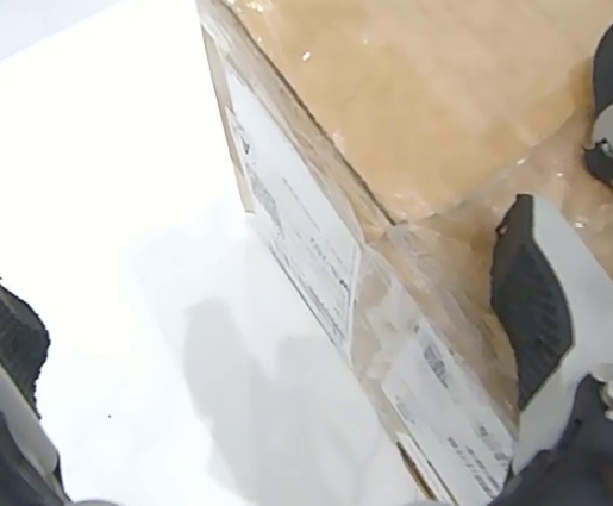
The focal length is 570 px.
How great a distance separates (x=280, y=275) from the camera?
0.29 m

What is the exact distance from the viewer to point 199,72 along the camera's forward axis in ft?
1.08

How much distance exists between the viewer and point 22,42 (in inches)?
43.94

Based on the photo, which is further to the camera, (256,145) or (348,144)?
(256,145)

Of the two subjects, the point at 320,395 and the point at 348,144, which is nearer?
the point at 348,144

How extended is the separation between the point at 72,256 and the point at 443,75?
22.2 centimetres

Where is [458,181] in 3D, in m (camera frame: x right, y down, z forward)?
(0.034, -0.016, 0.128)

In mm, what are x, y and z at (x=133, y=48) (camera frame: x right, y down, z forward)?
(-107, -127, 337)

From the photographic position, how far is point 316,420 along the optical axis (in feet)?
0.86

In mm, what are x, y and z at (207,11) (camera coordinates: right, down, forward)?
(-28, -69, 156)

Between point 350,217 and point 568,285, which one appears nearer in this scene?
point 568,285

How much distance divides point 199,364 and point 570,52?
0.664 feet

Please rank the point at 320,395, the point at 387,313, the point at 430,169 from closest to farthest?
1. the point at 430,169
2. the point at 387,313
3. the point at 320,395

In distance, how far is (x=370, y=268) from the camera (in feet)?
0.49

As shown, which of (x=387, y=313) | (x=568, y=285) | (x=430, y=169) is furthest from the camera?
(x=387, y=313)

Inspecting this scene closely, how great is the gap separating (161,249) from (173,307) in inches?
1.25

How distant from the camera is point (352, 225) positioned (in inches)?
5.72

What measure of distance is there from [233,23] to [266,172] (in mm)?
60

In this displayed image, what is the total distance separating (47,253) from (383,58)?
223mm

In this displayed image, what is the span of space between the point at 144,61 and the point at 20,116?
81mm

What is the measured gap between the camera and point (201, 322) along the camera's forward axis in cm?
27.9

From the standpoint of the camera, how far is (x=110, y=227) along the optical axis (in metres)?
0.29

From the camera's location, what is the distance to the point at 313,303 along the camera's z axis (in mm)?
255
